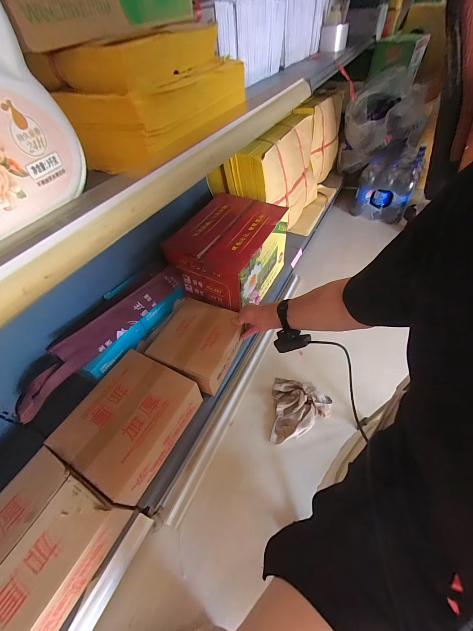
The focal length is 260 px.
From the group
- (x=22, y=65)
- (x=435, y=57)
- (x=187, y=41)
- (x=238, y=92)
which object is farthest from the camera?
(x=435, y=57)

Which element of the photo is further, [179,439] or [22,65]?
[179,439]

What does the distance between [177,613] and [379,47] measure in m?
1.501

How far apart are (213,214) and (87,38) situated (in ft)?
1.467

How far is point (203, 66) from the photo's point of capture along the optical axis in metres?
0.340

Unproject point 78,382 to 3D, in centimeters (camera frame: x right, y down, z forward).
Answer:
(-39.1, 16.6, 64.4)

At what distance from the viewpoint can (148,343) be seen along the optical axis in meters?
0.677

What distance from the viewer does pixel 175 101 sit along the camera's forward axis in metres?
0.300

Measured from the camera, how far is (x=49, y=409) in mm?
601

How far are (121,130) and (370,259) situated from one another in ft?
3.684

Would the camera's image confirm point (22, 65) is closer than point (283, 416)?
Yes

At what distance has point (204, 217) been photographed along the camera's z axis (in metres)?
0.699

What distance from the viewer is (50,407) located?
1.975 feet

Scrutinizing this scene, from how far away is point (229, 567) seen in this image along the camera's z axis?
1.778 feet

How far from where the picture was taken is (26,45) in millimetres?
245

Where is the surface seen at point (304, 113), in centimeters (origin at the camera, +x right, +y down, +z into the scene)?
(19.5, -57.9, 74.5)

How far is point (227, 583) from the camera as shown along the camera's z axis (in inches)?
20.81

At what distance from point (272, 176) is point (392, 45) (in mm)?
525

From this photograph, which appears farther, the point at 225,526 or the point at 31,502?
the point at 225,526

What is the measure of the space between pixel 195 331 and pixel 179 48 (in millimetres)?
487

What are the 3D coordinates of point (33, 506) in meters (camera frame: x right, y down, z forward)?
(-0.325, 0.306, 0.416)

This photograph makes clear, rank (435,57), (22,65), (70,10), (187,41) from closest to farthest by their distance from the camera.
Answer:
(22,65)
(70,10)
(187,41)
(435,57)

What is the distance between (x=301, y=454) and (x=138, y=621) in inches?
17.91
